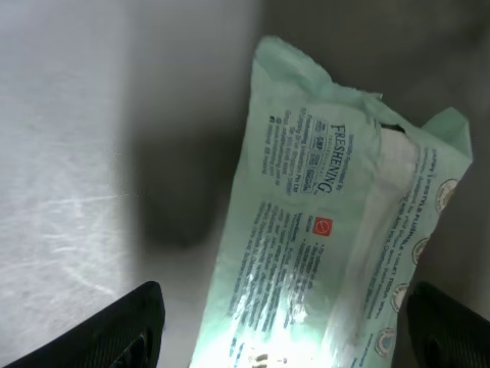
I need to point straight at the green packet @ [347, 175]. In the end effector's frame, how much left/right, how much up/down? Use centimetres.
You'd move 1.9 cm right and 3.4 cm up.
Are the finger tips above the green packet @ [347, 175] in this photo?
No.
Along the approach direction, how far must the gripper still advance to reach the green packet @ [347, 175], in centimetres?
Approx. 1.3 cm.
